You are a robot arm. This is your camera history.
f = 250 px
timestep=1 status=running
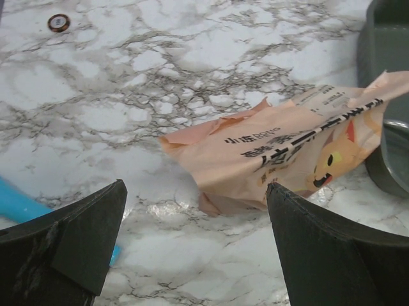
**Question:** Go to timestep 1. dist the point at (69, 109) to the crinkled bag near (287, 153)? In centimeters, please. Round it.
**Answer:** 36

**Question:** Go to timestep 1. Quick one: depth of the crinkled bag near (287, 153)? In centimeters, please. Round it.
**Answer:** 20

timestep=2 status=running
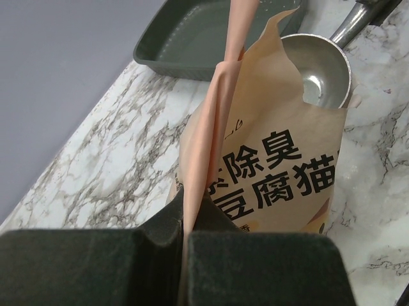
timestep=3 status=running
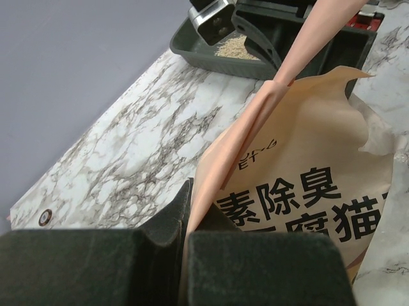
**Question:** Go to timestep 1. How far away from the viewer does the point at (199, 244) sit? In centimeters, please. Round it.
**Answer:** 34

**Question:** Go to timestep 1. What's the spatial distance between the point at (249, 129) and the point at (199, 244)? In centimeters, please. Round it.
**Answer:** 18

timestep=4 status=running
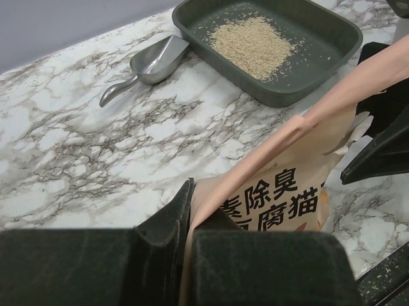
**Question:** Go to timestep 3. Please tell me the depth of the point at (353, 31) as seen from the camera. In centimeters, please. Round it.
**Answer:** 16

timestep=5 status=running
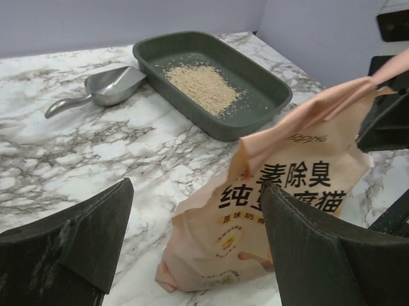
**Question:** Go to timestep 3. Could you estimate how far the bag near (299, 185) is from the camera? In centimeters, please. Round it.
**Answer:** 15

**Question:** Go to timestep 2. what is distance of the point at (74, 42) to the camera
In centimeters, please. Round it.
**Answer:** 59

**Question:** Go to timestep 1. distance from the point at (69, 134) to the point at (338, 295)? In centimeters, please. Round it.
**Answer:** 41

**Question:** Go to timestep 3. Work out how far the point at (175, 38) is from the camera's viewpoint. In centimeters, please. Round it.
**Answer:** 59

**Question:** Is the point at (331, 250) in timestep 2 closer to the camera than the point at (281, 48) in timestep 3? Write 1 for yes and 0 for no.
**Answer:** 1

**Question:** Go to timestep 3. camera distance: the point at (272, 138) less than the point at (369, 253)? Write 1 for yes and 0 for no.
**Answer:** 1

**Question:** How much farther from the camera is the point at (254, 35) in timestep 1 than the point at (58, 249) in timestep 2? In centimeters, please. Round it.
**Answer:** 42

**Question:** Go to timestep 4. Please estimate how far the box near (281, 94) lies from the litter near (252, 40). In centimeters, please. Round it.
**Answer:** 21

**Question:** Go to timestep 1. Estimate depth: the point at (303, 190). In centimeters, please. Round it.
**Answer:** 28

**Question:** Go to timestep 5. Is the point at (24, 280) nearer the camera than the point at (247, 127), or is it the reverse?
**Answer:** point at (24, 280)

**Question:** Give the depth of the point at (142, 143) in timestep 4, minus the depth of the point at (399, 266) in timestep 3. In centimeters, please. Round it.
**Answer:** 20

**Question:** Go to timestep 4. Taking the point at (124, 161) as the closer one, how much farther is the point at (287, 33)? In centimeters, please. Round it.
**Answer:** 13

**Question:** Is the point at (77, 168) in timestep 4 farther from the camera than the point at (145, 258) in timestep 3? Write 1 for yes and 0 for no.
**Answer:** 1

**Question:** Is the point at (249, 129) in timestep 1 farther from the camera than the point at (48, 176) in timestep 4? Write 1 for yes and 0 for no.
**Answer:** 0

